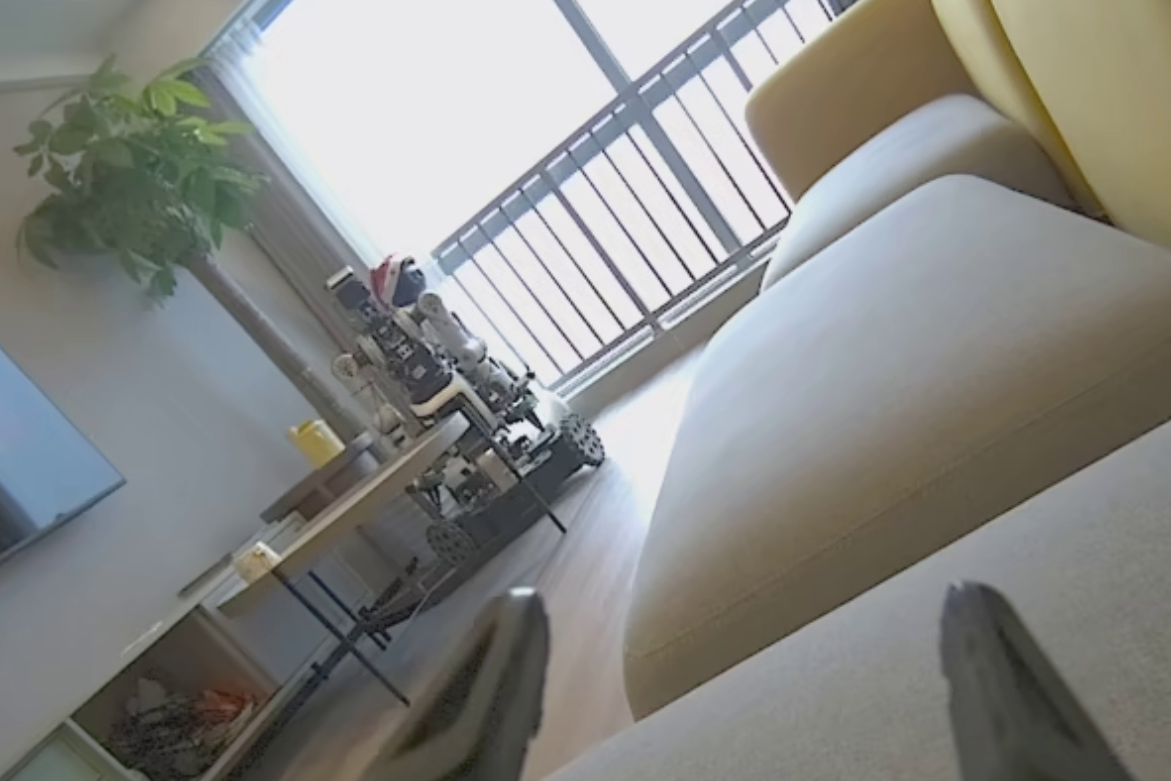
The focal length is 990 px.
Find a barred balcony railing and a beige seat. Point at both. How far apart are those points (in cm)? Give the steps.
Barred balcony railing: pixel (642, 213), depth ≈ 357.4 cm
Beige seat: pixel (987, 337), depth ≈ 78.8 cm
Offset across the image ≈ 92.5 cm
Depth offset = 357.4 - 78.8 = 278.6 cm
Distance = √(offset across the image² + depth offset²) = √(92.5² + 278.6²) = 293.6 cm
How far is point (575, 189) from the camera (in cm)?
357.1
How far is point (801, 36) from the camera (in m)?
3.265
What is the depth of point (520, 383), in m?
2.937
